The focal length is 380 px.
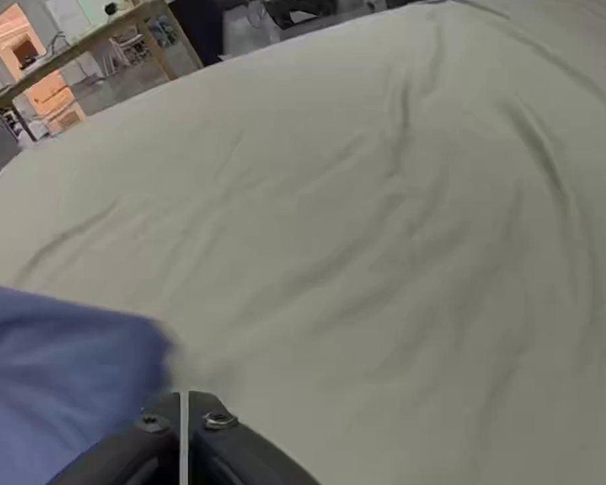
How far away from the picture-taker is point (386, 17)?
836 mm

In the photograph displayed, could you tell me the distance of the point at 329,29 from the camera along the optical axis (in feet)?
2.95

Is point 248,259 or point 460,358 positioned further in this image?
point 248,259

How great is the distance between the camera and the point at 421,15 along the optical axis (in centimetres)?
76.0

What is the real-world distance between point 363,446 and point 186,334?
14.9 cm

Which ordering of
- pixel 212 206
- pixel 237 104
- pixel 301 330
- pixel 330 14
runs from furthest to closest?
pixel 330 14 > pixel 237 104 > pixel 212 206 > pixel 301 330

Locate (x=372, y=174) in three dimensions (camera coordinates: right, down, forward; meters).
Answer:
(0.065, -0.061, 0.348)

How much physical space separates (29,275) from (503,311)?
0.50m

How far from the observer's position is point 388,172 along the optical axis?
34.5 cm

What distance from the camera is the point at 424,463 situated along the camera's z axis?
163mm

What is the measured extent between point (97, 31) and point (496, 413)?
80.53 inches

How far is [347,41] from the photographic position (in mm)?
745

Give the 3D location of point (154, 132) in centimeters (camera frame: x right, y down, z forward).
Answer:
(-27.8, -21.7, 67.3)

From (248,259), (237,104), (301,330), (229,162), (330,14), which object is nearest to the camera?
(301,330)

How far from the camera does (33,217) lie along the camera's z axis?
0.55 metres

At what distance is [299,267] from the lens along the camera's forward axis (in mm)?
285

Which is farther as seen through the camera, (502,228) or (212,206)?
(212,206)

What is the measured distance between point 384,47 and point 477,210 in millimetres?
488

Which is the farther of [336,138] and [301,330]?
[336,138]

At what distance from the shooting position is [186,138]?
22.63 inches

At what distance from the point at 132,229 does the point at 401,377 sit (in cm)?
33.0

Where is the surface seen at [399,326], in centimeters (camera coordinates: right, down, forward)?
(6.0, 4.9, 22.6)

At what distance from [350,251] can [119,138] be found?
26.27 inches
